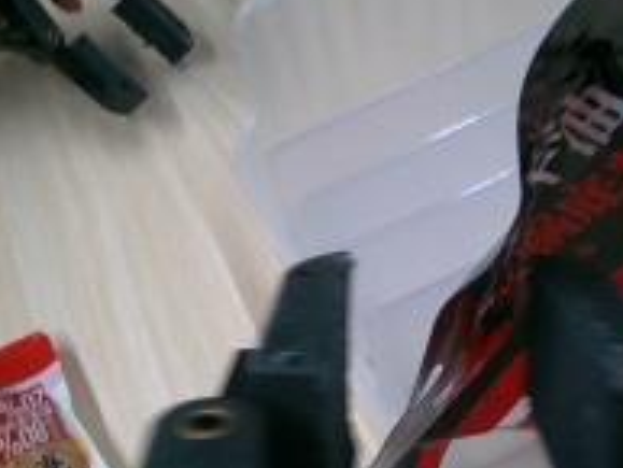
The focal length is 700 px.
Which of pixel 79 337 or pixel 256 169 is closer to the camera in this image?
pixel 256 169

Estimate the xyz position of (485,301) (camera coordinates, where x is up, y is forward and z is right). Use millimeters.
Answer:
(-11, 115, 29)

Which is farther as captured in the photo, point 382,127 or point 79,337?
point 79,337

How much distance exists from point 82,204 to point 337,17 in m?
0.15

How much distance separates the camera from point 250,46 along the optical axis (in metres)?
0.25

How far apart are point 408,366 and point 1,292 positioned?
0.600 ft

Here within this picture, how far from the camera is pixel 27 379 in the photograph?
26.3cm

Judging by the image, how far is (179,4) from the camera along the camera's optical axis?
0.43 metres

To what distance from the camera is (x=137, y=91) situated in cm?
33.4

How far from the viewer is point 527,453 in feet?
0.70

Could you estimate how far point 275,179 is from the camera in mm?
249

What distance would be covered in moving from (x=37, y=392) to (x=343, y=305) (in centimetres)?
20.1

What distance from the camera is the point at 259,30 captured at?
248 millimetres

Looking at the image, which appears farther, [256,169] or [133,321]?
[133,321]

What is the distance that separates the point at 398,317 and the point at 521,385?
0.445ft

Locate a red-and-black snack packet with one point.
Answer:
(614, 179)

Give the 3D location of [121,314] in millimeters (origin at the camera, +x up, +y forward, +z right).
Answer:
(-33, 290, -76)

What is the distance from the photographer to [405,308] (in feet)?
0.83
